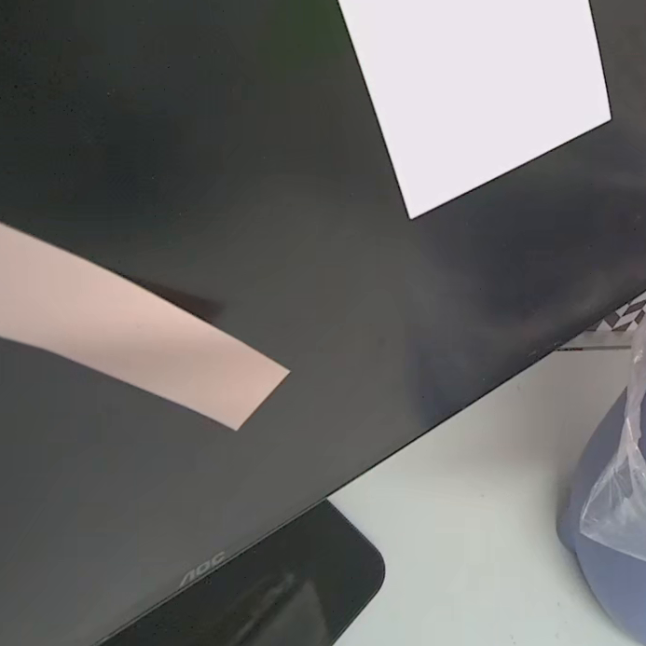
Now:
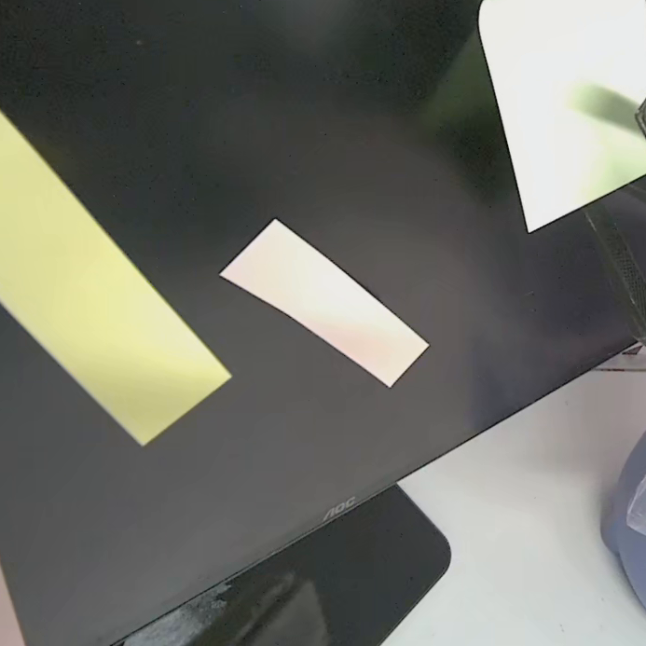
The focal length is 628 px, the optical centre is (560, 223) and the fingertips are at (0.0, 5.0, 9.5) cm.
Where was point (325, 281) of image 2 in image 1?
[89, 290]
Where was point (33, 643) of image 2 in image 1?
out of view
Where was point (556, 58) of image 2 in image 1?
out of view
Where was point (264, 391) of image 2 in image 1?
[21, 457]
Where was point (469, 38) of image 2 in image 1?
out of view
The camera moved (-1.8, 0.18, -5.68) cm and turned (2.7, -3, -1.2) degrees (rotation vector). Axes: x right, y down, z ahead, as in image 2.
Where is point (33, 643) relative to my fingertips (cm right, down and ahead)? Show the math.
Same point in image 1: out of view, so can't triangulate
Depth ≈ 18.6 cm
Right of the camera ≈ -15.8 cm
Down from the camera ≈ 11.7 cm
Offset = (right, down, depth) - fingertips = (-15.8, 11.7, 18.6) - (0.0, 5.0, 9.5) = (-15.8, 6.7, 9.1) cm
Between the fingers? no
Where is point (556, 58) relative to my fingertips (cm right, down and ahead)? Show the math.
Same point in image 1: out of view, so can't triangulate
Depth ≈ 20.0 cm
Right of the camera ≈ -0.1 cm
Down from the camera ≈ -4.9 cm
Offset = (right, down, depth) - fingertips = (-0.1, -4.9, 20.0) - (0.0, 5.0, 9.5) = (-0.1, -9.9, 10.5) cm
Between the fingers? no
